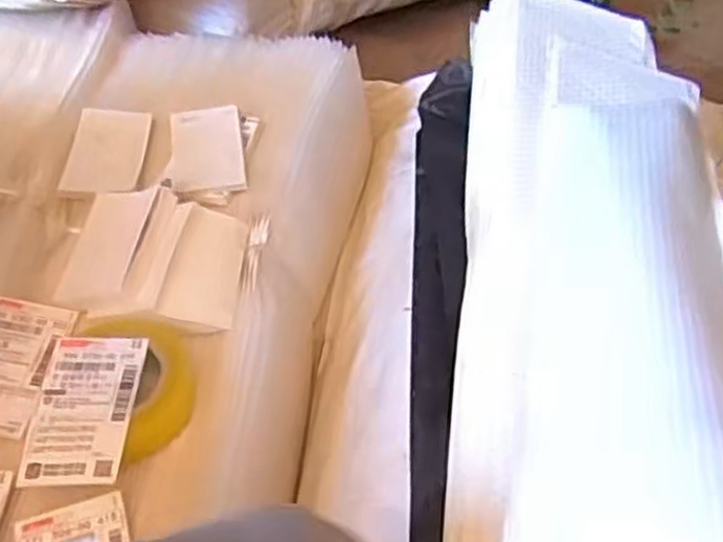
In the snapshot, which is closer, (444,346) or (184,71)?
(444,346)

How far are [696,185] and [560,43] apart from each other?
0.270m

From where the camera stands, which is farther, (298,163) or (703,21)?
(703,21)

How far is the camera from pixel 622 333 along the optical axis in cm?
55.1

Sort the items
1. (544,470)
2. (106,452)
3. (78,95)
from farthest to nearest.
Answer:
(78,95)
(106,452)
(544,470)

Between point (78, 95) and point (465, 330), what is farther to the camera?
point (78, 95)

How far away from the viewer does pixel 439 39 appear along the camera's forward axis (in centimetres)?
119.6

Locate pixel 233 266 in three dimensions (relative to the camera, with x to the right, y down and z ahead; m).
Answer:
(-0.121, -0.004, 0.727)

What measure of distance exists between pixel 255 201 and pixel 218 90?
7.42 inches

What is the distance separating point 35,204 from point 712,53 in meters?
1.071

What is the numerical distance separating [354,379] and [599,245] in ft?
0.843

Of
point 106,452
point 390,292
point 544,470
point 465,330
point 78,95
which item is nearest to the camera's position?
point 544,470

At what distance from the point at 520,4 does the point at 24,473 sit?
0.680 m

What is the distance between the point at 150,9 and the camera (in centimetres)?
103.3

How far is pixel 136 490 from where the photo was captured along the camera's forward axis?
59.0 centimetres

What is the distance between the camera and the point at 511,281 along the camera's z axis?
0.630m

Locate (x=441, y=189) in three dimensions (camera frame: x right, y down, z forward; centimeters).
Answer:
(8.0, -8.2, 77.3)

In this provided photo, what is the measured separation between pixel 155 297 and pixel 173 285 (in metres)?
0.020

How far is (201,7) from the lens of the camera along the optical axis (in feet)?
3.432

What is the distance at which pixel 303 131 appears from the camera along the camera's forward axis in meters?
0.851

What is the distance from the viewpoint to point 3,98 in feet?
2.806

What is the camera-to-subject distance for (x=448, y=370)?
2.056 ft

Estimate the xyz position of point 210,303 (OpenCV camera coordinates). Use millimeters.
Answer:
(-137, 30, 698)
